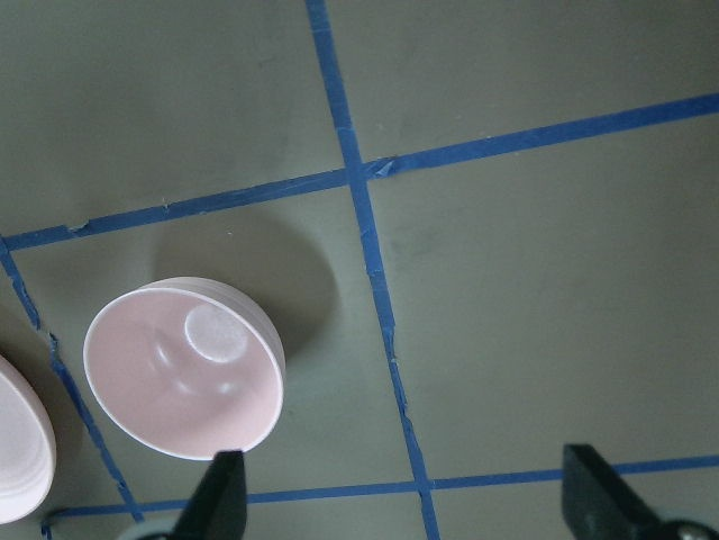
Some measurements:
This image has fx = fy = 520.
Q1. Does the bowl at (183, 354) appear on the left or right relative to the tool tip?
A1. left

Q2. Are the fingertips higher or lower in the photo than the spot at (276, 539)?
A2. higher

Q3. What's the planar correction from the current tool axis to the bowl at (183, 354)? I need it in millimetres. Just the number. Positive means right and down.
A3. [-137, 21]

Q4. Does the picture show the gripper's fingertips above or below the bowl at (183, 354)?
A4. below

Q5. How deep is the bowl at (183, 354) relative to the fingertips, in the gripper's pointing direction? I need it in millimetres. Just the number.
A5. 198

